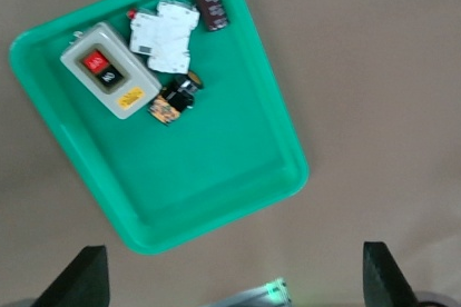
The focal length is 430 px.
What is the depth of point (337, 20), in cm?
55.3
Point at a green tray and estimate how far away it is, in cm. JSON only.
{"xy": [176, 181], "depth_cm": 58.4}
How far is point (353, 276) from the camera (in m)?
0.718
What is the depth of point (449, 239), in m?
0.735
